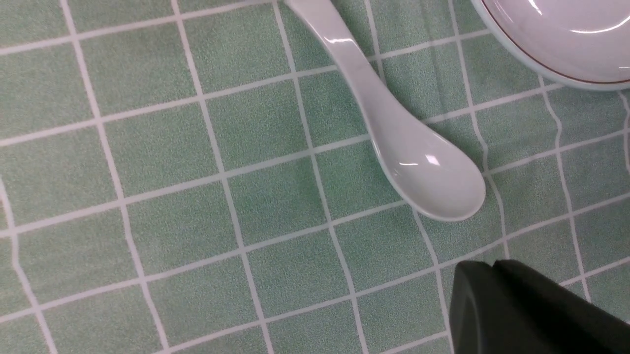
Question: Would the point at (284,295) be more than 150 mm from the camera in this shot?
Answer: Yes.

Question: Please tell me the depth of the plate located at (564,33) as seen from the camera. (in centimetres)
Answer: Around 25.5 cm.

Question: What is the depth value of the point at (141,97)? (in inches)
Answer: Around 8.4 in.

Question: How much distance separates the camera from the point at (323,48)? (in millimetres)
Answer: Around 233 mm.

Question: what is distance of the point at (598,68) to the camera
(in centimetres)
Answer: Around 25.7 cm.

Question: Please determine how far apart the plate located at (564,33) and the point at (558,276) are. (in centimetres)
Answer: Around 14.3 cm.

